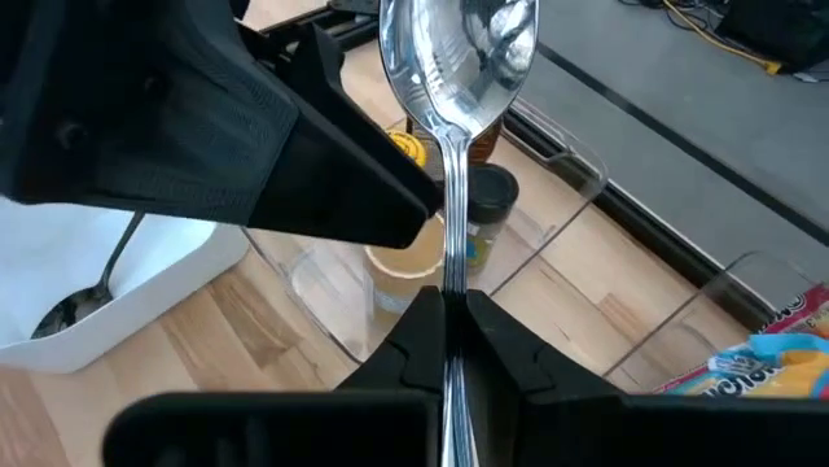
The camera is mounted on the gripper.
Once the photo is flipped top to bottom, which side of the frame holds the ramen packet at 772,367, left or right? Right.
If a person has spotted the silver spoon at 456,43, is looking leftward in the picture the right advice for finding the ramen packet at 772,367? No.
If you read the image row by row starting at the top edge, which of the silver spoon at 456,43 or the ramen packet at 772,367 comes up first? The silver spoon.
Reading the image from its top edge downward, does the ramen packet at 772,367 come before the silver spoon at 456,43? No.
